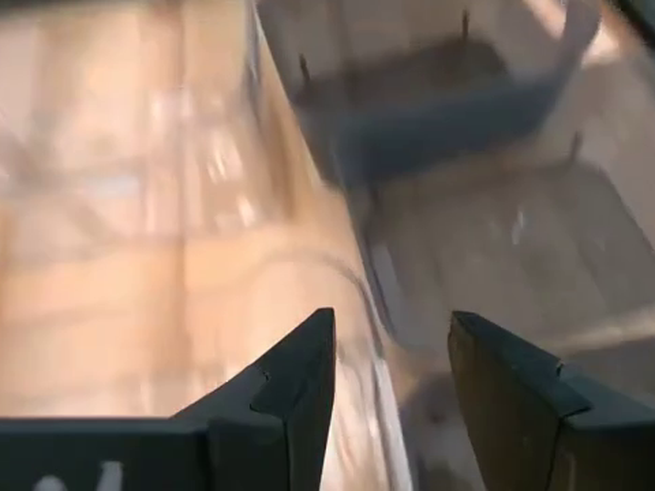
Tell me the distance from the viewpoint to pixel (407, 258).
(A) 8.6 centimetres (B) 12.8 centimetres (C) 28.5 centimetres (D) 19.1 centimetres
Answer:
C
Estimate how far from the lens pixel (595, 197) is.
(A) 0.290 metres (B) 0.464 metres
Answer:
A
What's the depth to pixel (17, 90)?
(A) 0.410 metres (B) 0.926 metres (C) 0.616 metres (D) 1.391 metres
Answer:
A
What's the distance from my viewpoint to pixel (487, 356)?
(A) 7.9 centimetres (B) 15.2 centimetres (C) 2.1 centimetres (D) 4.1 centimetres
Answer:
A
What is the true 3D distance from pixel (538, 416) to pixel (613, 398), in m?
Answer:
0.011 metres
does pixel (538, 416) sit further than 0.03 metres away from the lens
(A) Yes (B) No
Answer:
A
